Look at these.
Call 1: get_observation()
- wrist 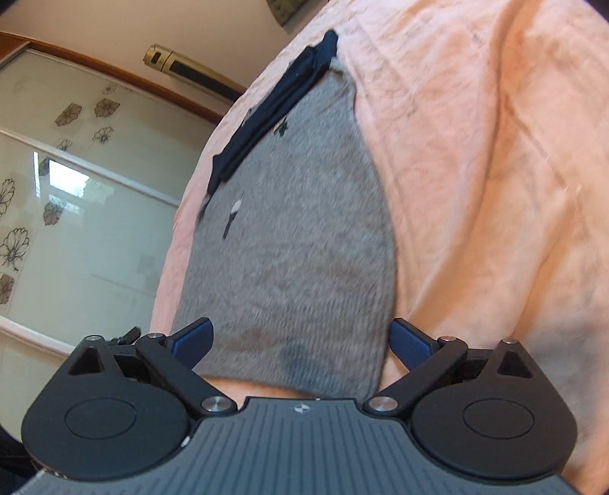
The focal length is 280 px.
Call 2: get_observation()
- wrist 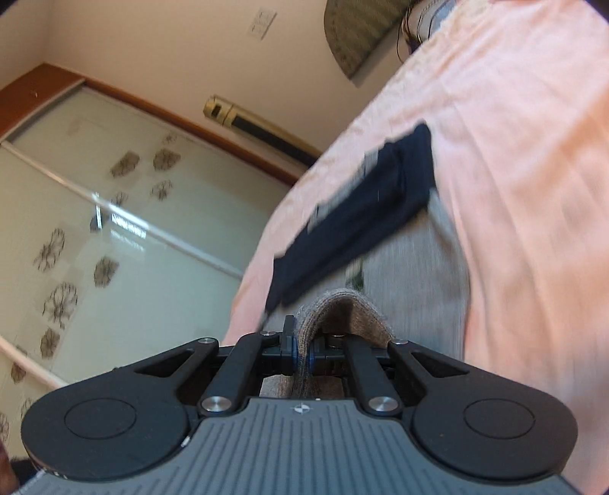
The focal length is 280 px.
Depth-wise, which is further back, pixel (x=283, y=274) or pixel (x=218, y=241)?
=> pixel (x=218, y=241)
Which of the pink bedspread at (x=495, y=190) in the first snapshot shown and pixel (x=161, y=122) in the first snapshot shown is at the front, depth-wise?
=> pink bedspread at (x=495, y=190) in the first snapshot shown
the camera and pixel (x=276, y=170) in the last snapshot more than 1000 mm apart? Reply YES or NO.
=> YES
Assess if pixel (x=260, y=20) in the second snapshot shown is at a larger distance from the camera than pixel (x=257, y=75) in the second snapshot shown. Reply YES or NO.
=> NO
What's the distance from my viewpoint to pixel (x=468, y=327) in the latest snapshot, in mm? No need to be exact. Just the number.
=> 155
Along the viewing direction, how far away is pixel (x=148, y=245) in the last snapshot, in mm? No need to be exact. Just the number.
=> 1086
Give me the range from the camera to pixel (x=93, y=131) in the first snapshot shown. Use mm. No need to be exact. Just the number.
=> 1054
